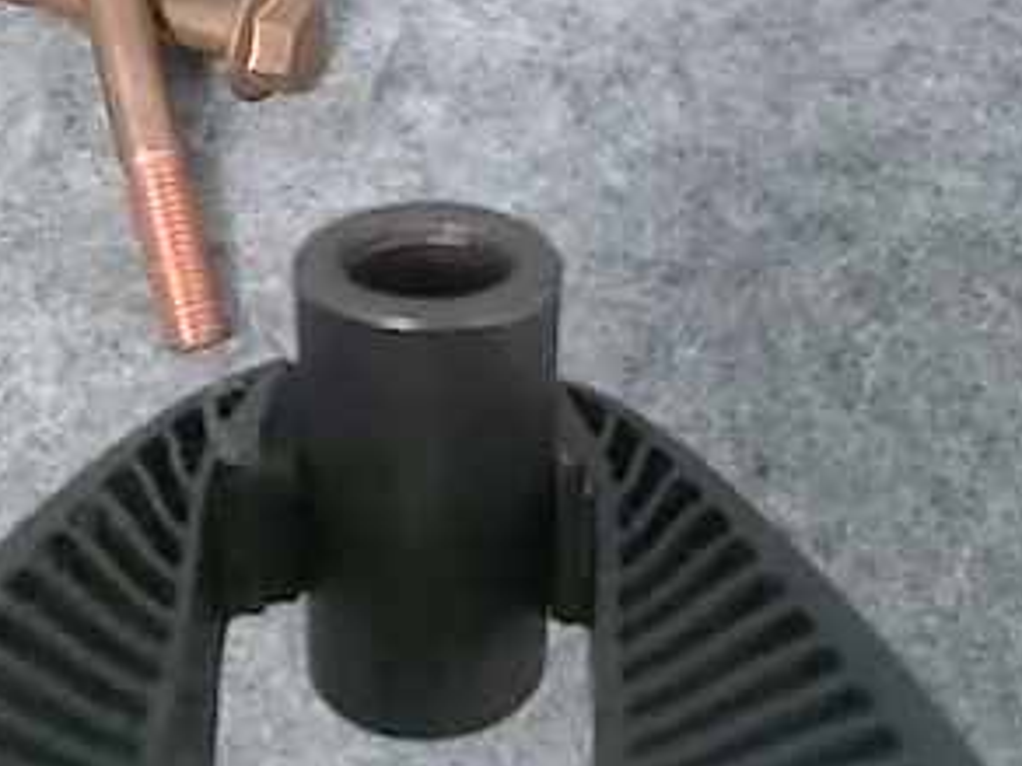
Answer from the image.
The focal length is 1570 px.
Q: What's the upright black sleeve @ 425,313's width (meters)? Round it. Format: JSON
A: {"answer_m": 0.02}
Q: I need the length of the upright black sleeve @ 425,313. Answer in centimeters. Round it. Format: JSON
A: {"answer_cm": 4}
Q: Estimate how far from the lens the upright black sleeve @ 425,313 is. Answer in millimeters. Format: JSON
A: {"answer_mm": 115}
